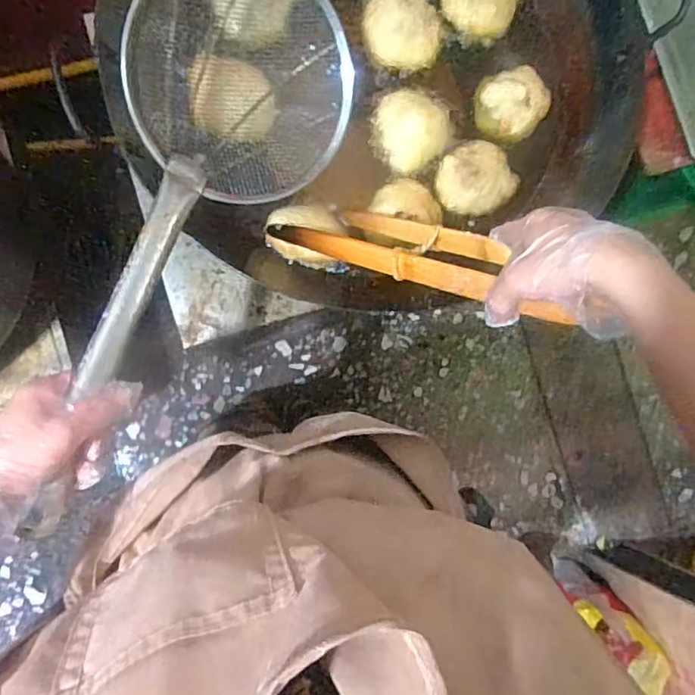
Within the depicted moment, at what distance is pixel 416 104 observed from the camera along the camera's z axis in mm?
617

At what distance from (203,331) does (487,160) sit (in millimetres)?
386

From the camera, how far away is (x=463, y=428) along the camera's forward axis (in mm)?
1431

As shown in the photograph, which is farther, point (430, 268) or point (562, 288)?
point (430, 268)

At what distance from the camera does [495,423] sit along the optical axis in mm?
1439

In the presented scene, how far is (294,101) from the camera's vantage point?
59.1 centimetres

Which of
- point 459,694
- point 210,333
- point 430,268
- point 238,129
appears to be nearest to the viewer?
point 459,694

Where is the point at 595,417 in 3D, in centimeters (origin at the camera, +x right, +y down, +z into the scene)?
(62.5, 17.7, 146.0)

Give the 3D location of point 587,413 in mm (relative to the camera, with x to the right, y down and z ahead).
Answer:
(605, 167, 1458)

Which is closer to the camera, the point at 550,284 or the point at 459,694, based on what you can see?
the point at 459,694

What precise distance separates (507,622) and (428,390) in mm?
1204

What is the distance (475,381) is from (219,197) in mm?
1020

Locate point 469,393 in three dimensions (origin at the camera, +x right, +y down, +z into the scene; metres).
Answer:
(0.303, 0.113, 1.435)

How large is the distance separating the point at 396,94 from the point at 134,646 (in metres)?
0.584

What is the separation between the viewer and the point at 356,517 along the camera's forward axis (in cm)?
31.8

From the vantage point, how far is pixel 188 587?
0.250 metres

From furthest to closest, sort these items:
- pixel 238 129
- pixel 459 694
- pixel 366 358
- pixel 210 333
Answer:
pixel 366 358 > pixel 210 333 > pixel 238 129 > pixel 459 694

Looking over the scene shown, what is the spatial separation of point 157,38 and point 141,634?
469 millimetres

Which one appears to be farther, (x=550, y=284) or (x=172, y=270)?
(x=172, y=270)

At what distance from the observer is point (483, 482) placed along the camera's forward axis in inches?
55.99

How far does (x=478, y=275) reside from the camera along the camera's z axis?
0.454 meters

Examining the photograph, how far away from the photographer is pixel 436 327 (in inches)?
56.24

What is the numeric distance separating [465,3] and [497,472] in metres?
1.075
